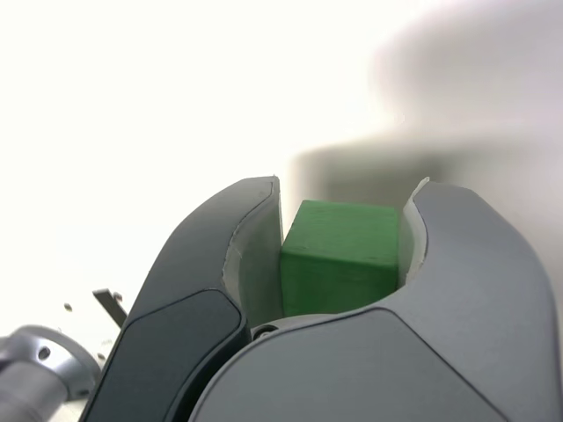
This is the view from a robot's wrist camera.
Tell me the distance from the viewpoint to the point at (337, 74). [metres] Roughly 0.164 metres from the viewpoint.
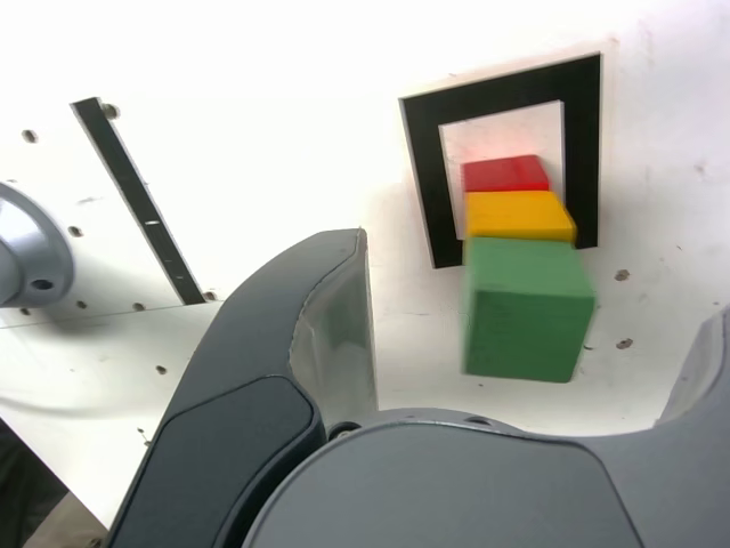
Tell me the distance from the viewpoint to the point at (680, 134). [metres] Roughly 0.222 metres from the viewpoint.
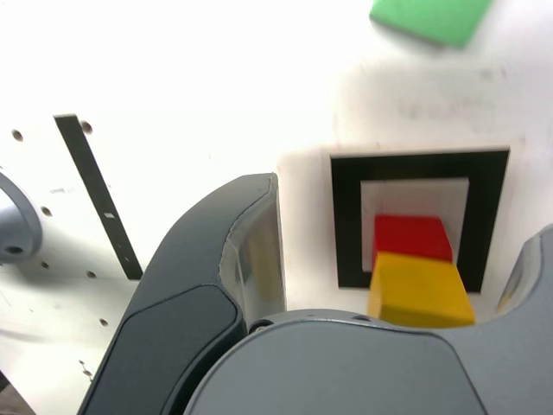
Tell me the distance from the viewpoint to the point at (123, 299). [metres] Roughly 0.323 metres from the viewpoint.
